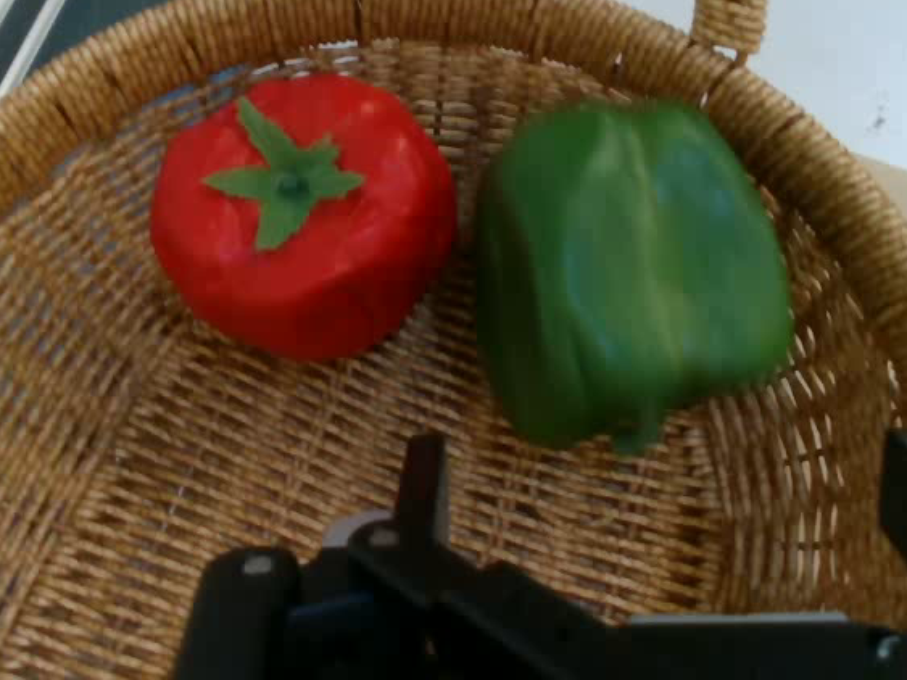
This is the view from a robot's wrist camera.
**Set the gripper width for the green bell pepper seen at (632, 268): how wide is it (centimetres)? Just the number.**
7.3

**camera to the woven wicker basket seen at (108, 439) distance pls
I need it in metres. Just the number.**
0.278

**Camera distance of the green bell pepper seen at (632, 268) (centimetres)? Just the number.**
21.4

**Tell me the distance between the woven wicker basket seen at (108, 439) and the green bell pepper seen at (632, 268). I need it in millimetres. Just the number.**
159

